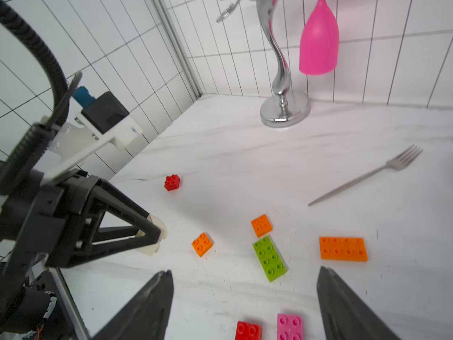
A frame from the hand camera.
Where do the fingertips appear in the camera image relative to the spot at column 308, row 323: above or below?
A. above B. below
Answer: A. above
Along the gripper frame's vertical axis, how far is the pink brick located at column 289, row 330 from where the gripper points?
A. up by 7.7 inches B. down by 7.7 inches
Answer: B. down by 7.7 inches
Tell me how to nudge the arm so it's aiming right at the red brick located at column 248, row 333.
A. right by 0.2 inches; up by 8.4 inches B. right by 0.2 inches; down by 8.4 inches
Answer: B. right by 0.2 inches; down by 8.4 inches
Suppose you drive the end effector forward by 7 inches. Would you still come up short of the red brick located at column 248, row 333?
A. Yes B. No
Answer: B. No
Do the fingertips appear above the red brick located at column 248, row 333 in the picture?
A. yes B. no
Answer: A. yes
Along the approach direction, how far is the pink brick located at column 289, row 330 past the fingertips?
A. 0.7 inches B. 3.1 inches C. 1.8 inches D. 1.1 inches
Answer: B. 3.1 inches
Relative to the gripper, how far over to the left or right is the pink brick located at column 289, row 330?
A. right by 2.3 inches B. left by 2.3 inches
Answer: A. right by 2.3 inches
